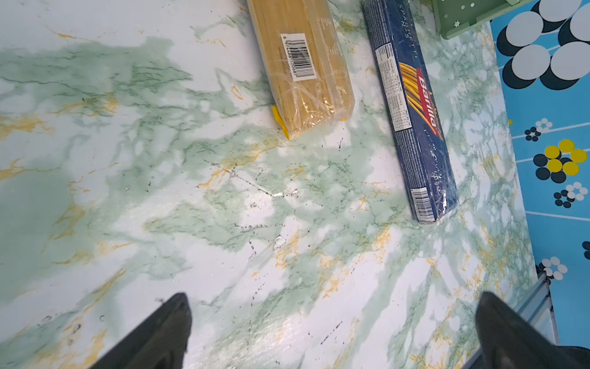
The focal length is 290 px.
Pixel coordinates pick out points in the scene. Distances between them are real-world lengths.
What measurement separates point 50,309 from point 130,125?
98 millimetres

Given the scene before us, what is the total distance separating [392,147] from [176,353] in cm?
30.6

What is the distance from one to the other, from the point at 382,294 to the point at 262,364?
14.3 centimetres

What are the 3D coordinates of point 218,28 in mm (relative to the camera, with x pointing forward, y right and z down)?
(231, -61, -120)

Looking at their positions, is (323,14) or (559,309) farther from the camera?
(559,309)

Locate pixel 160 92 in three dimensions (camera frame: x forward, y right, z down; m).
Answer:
(0.207, -0.091, -0.061)

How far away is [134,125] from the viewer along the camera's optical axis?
0.650 ft

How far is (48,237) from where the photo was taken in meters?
0.18

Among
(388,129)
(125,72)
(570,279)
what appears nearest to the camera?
(125,72)

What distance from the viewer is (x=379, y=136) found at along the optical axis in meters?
0.34

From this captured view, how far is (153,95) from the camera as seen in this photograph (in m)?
0.20

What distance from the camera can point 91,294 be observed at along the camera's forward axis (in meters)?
0.19

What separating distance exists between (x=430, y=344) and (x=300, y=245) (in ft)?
0.74

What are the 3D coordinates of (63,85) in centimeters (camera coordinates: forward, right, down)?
(18.0, -13.1, -5.5)

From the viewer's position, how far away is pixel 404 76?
317 mm

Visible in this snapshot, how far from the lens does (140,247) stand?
199 mm

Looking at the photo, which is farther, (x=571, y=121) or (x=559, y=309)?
(x=559, y=309)

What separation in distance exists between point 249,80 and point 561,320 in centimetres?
82.1

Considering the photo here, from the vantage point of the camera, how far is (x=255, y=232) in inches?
9.52

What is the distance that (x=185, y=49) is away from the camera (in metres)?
0.22

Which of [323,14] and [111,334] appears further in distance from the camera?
[323,14]

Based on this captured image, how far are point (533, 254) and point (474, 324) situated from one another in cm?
31.4

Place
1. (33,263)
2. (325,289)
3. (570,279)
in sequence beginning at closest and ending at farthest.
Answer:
(33,263) → (325,289) → (570,279)
